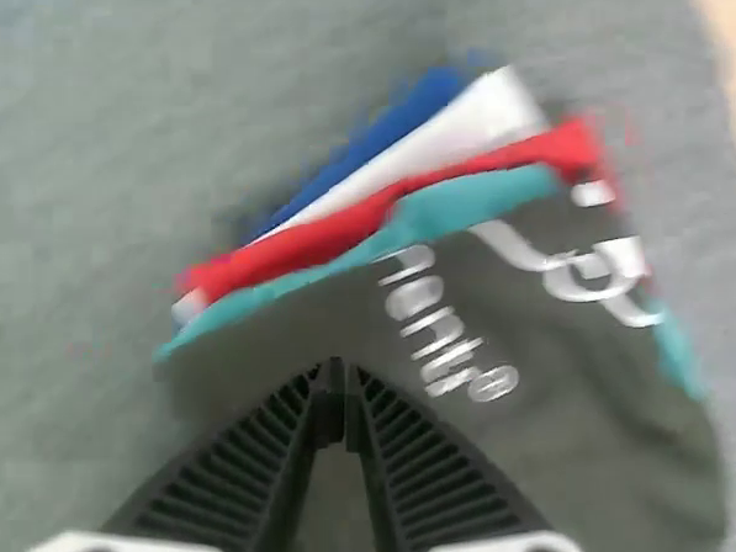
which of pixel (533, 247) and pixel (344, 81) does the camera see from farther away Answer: Pixel (344, 81).
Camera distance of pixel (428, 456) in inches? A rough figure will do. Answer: ~4 inches.
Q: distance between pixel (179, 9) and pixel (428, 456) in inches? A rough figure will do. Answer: ~9 inches.
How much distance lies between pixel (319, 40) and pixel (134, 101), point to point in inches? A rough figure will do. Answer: ~3 inches.
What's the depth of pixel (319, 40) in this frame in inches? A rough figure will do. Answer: ~10 inches.
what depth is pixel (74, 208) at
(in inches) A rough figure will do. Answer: ~9 inches.
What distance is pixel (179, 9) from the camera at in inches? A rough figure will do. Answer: ~9 inches.
